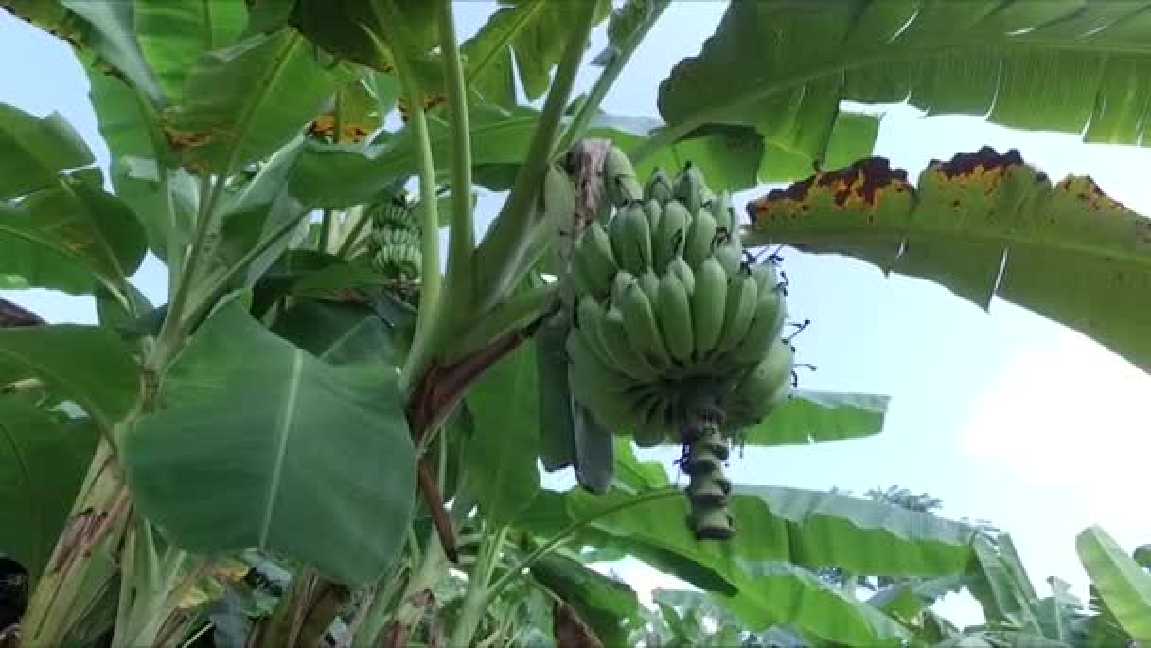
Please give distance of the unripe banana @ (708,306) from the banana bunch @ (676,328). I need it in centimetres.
Roughly 6 centimetres.
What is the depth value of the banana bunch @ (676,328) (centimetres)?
Maybe 216 centimetres.
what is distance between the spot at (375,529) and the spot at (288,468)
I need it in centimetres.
I'd say 15 centimetres.
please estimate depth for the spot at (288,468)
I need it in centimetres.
Looks like 231 centimetres.
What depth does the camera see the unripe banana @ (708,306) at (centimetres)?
Around 219 centimetres.
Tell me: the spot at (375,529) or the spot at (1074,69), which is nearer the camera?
That's the spot at (375,529).
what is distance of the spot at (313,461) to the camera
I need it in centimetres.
Maybe 233 centimetres.
